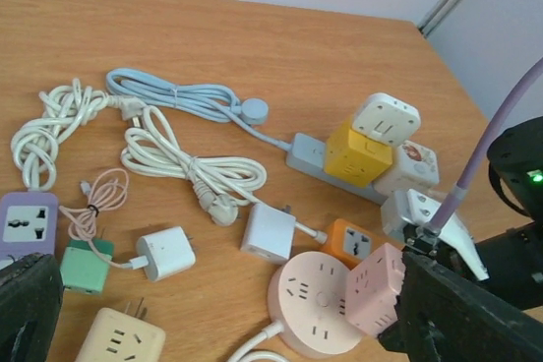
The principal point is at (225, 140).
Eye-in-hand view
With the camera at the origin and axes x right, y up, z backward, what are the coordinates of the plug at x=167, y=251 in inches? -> (-2.1, -4.1, -14.3)
